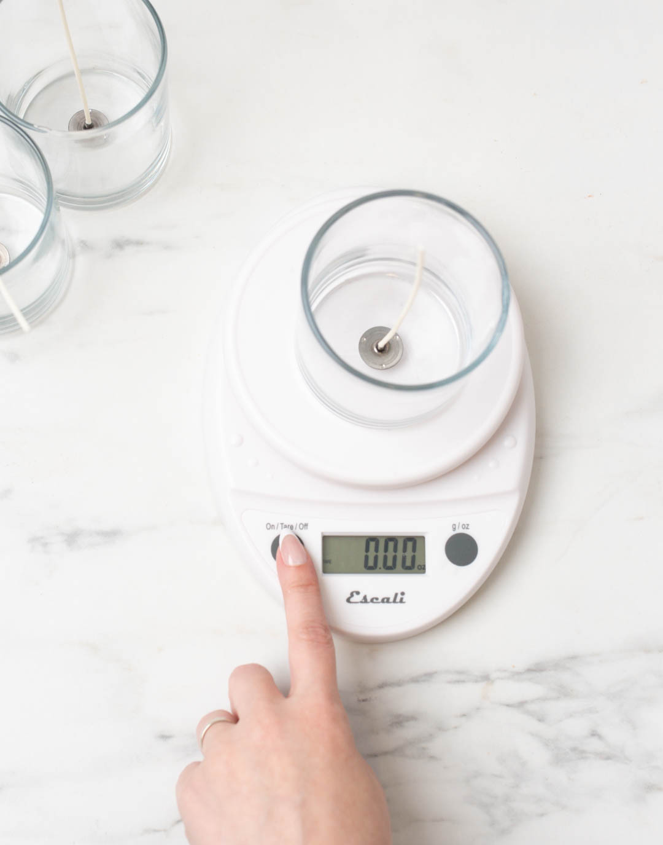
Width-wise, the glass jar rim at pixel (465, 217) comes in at 3.4 inches.
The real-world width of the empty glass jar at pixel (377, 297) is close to 3.7 inches.
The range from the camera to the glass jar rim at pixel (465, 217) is 17.5 inches.
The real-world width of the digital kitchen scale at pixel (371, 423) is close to 5.9 inches.
